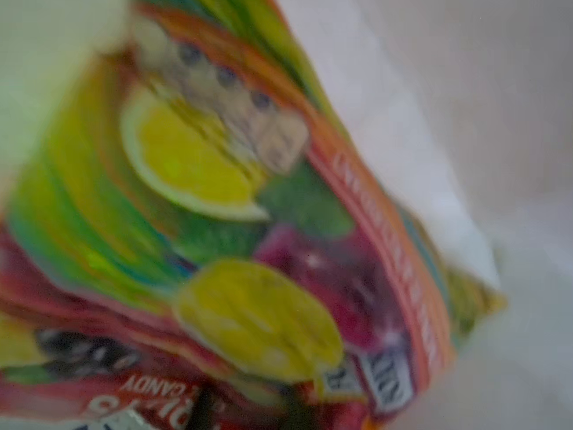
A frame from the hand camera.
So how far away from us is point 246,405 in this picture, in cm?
Around 8.7 centimeters.
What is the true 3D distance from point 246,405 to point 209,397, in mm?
Approximately 12 millimeters.
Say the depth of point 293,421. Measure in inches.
I'd say 3.0 inches.
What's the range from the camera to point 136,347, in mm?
It's 87 millimeters away.
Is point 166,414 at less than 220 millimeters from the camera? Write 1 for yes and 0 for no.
1
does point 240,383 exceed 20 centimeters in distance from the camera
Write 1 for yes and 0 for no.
0
